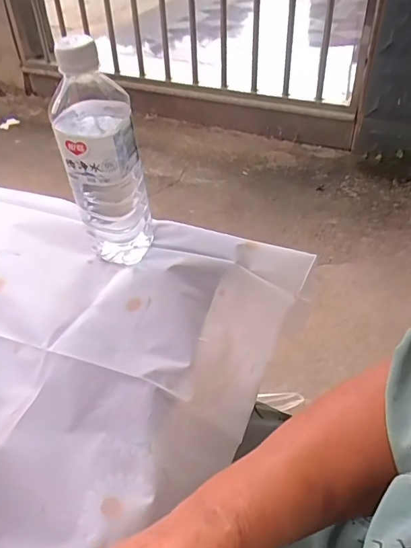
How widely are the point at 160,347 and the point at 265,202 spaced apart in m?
1.128

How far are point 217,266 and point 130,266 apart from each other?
0.298 ft

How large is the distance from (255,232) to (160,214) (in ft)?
0.959

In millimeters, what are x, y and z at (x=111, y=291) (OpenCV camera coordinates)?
(-91, 17, 465)

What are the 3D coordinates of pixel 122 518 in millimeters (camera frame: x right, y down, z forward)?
(-53, 156, 307)

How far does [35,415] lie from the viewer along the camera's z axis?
0.372 m

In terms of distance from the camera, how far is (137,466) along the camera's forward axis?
33.2 cm

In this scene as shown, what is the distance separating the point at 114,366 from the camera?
386 millimetres

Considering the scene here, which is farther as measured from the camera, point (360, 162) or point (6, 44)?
point (6, 44)

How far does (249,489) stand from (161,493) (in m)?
0.090

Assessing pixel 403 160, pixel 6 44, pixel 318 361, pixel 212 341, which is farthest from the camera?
pixel 6 44

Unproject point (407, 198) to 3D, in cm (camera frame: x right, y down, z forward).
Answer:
(60.1, -22.4, 142.2)

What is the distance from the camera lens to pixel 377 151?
1.563 meters

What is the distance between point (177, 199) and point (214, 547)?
4.373 feet

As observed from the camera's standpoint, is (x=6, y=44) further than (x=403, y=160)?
Yes

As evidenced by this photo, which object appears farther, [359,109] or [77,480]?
[359,109]

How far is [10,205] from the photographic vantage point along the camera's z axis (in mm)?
547

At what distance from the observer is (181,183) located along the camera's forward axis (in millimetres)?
1578

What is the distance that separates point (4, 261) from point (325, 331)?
30.42 inches

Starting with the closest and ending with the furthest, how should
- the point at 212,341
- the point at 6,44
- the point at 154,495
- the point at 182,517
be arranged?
the point at 182,517 < the point at 154,495 < the point at 212,341 < the point at 6,44

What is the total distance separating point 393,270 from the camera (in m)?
1.234

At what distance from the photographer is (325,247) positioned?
132.3 cm

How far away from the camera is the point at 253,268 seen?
0.479 m
